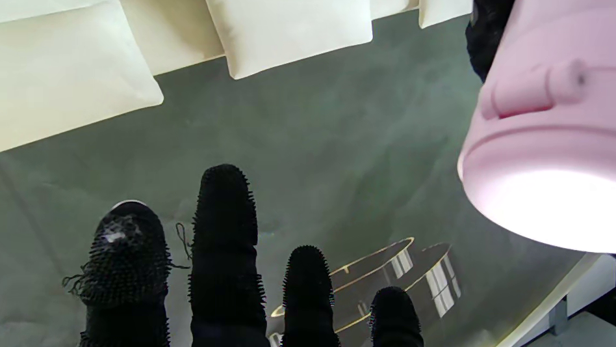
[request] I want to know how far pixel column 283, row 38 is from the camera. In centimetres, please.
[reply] From the look of it, pixel column 283, row 38 is 65.2 cm from the camera.
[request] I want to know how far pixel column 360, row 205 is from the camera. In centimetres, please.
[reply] From the look of it, pixel column 360, row 205 is 76.3 cm from the camera.
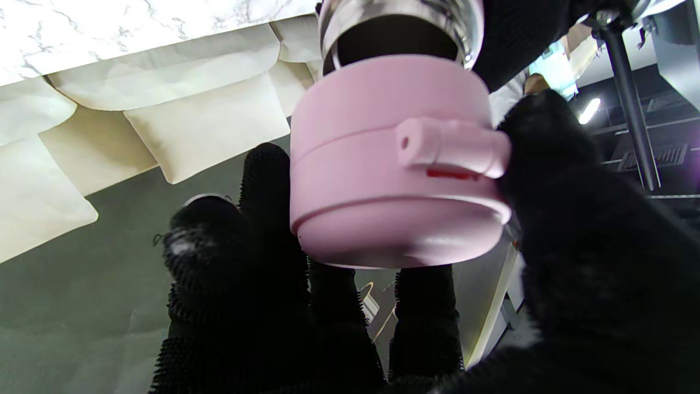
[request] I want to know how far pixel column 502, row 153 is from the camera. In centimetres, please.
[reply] From the look of it, pixel column 502, row 153 is 7.5 cm from the camera.
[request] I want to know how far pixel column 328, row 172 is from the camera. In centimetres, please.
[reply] From the look of it, pixel column 328, row 172 is 8.0 cm from the camera.
